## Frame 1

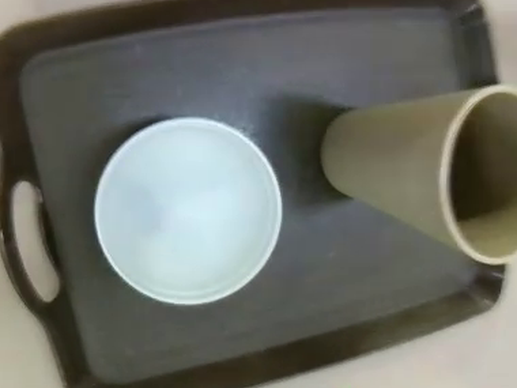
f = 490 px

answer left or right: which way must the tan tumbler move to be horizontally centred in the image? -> Left.
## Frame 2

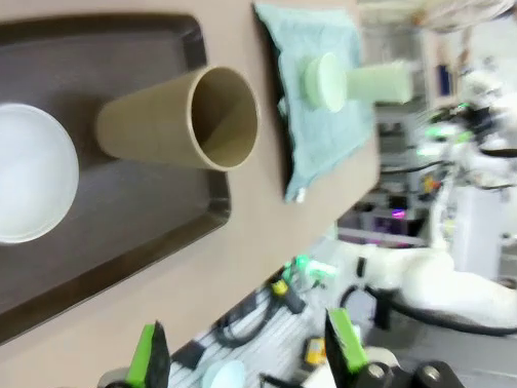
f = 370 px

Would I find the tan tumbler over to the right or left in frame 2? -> Left.
